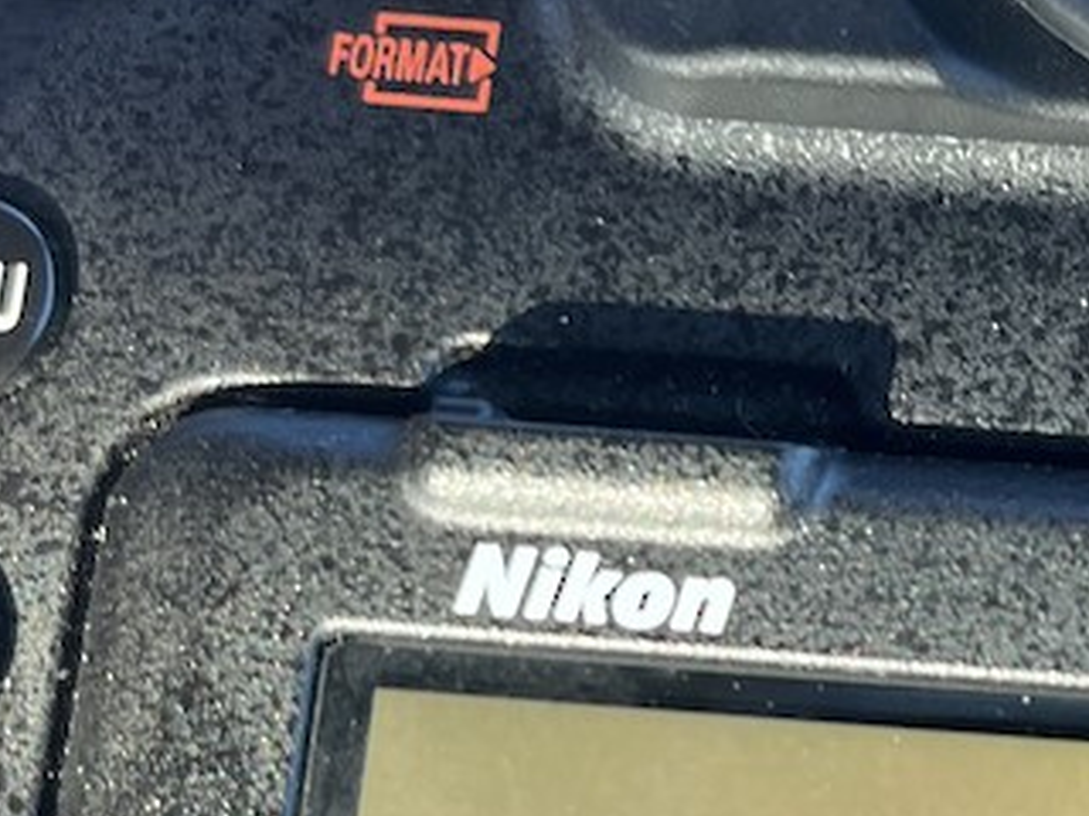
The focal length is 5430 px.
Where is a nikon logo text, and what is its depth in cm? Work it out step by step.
Pixel: (587, 593)
Edge pixels: (461, 576), (729, 610)
Span in the image = √((729 - 461)² + (610 - 576)²) = 270 px
Actual span ≈ 1.0 cm
Depth = focal length × actual span / span in the image = 5430 × 1.0 / 270 = 20.1 cm
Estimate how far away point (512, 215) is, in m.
0.20
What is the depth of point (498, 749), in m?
0.20
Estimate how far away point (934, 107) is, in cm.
20.1
